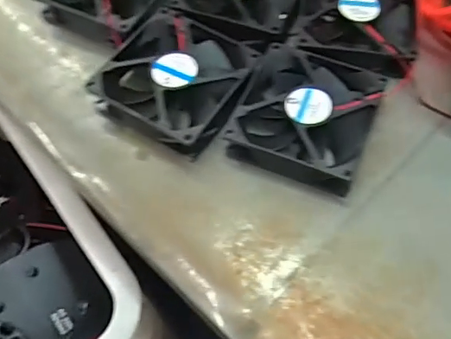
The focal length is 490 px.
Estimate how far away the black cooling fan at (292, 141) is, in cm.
34.9
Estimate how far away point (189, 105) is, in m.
0.345
